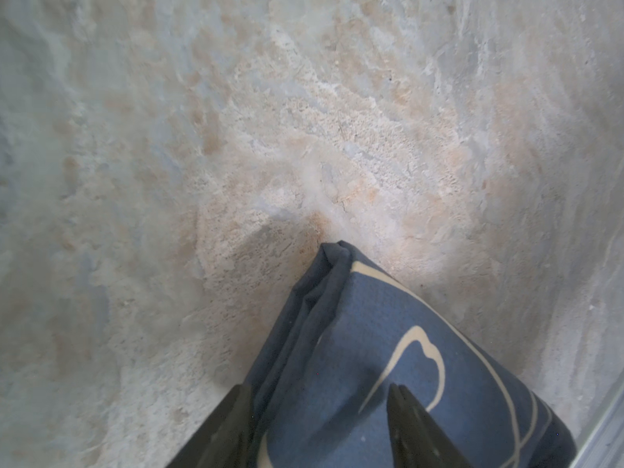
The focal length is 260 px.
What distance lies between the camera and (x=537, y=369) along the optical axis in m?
0.20

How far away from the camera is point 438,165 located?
0.15m

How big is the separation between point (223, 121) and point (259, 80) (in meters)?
0.02

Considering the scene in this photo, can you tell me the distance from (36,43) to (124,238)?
64 mm

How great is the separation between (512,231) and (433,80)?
0.11 meters

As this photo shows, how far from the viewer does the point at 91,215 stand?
3.95 inches

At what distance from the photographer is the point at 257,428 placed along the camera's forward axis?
0.323ft

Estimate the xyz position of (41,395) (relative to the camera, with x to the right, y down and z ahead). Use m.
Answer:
(-0.100, 0.056, 0.101)

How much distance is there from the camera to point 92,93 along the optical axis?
0.317 ft

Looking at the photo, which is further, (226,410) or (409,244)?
(409,244)

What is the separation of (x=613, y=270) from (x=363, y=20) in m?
0.29

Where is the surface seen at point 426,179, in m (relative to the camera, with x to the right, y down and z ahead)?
(0.065, -0.029, 0.146)

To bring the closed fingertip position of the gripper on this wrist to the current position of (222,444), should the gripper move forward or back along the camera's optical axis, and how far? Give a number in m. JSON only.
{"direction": "back", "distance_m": 0.025}

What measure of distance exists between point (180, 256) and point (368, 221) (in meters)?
0.09

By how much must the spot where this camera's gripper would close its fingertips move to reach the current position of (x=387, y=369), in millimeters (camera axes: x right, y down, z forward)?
(25, -2, 7)

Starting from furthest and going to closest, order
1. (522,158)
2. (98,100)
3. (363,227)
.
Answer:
(522,158) → (363,227) → (98,100)

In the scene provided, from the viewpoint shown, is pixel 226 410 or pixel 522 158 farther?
pixel 522 158

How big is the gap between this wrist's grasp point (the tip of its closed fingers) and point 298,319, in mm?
31

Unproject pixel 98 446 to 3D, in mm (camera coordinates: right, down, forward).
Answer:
(-86, 80, 108)

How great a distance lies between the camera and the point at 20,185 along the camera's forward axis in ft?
0.31

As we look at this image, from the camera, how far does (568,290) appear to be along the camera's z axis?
7.94 inches

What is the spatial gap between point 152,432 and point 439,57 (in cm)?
22.0

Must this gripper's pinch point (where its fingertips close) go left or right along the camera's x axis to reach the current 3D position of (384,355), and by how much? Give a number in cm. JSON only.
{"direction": "right", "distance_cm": 2.4}

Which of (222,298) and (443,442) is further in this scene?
(222,298)

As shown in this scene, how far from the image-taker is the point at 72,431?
10.5cm

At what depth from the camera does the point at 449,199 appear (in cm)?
15.3

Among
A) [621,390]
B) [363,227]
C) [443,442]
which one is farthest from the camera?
[621,390]
